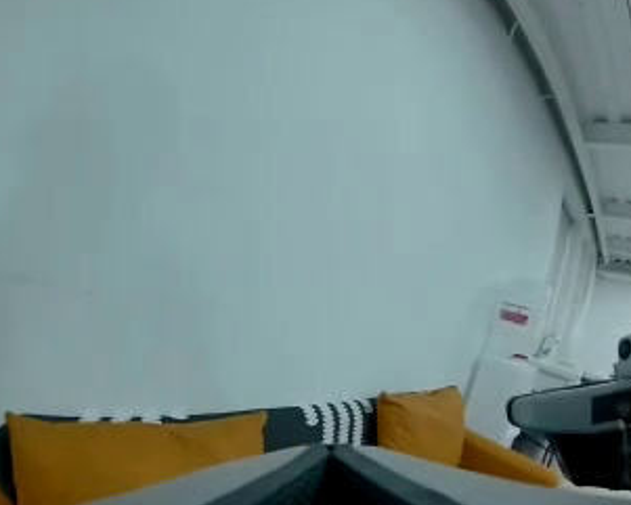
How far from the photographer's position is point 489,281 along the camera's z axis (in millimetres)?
1629

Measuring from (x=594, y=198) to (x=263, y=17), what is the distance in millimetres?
4155

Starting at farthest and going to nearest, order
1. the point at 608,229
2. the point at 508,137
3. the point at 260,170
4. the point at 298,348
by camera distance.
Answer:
1. the point at 608,229
2. the point at 508,137
3. the point at 298,348
4. the point at 260,170

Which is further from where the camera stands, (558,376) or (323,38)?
(558,376)

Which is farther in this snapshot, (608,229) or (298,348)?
(608,229)

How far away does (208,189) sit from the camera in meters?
0.695

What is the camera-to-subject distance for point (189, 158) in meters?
0.661

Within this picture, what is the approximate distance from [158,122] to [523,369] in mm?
1885

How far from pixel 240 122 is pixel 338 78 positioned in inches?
13.93

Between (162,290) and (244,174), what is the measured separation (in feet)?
1.064

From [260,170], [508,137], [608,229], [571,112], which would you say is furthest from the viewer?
[608,229]

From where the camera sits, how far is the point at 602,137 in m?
2.100

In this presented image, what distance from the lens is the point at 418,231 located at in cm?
116.7

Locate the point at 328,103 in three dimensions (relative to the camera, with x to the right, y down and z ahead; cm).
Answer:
(3.4, -42.5, 87.1)

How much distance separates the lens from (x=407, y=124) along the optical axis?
1.081 metres

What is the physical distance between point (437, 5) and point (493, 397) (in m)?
1.962

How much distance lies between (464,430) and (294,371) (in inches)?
33.52

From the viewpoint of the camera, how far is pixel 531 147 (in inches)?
73.70

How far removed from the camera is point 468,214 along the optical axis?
1.396 m

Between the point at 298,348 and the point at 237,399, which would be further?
the point at 298,348

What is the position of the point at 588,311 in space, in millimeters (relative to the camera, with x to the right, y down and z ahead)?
(4993, 964, 4649)

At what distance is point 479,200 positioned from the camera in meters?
1.447

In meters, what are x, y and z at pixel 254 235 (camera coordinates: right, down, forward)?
(-0.149, -0.042, 0.774)
